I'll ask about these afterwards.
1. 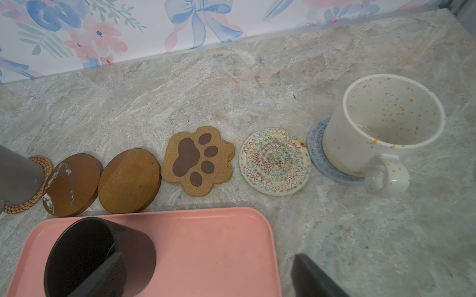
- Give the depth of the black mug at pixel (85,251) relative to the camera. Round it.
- 0.22 meters
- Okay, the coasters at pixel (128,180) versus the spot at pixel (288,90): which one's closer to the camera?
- The coasters at pixel (128,180)
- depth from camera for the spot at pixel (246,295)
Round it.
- 0.25 meters
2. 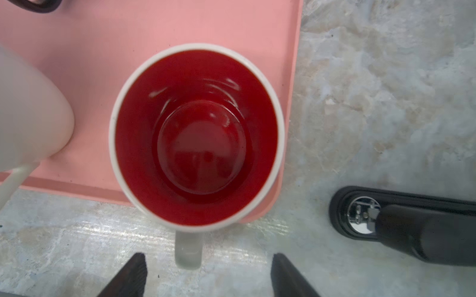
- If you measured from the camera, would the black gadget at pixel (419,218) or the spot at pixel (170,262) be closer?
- The black gadget at pixel (419,218)
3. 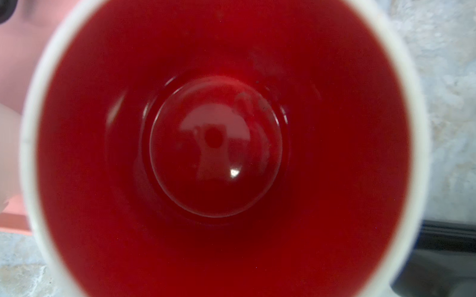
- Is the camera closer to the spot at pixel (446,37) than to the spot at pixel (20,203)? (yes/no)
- No
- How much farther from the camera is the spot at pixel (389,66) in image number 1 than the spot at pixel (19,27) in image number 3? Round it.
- 0.26 meters
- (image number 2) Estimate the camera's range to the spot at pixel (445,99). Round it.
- 0.21 meters
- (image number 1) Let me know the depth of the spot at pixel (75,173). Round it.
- 0.32 meters
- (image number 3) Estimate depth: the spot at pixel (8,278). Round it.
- 0.14 meters
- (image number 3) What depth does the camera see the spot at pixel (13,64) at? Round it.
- 0.13 meters
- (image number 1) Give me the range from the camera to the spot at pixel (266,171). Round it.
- 0.31 meters
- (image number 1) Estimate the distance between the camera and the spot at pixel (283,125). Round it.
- 0.35 meters
